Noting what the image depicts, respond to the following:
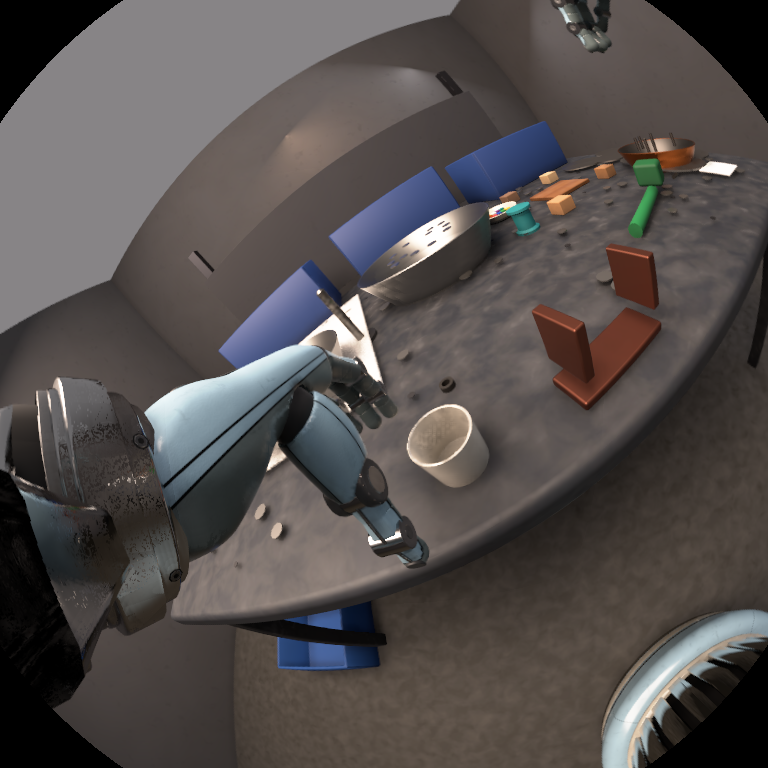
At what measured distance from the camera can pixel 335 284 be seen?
1.363 metres

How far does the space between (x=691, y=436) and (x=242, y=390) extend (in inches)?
45.22

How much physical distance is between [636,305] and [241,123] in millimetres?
2567

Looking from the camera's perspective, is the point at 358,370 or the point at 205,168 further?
the point at 205,168

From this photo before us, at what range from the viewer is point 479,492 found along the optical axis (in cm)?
21.7

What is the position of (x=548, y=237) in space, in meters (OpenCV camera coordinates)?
(0.322, -0.287, 0.430)

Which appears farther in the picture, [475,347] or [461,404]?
[475,347]

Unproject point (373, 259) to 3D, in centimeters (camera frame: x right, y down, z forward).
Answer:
(-3.7, -44.1, 92.5)

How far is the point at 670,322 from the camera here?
170 mm

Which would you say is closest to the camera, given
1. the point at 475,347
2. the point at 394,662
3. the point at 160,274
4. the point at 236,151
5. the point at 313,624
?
the point at 475,347

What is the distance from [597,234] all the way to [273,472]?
2.379ft

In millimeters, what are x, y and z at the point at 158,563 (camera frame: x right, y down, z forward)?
(-45, 36, 34)

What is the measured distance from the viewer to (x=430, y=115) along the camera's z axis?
37.09 inches

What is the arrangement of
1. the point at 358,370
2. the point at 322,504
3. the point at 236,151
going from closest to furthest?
the point at 358,370 → the point at 322,504 → the point at 236,151

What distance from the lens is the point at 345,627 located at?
68.9 cm

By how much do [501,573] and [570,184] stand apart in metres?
1.196

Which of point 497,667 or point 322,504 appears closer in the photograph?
point 322,504

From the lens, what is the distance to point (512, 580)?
660 mm

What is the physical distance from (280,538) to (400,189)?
3.364ft

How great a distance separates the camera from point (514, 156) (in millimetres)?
731

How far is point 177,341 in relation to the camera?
2070mm

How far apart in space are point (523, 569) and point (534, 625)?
0.195m

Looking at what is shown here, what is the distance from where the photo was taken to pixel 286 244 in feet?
3.990
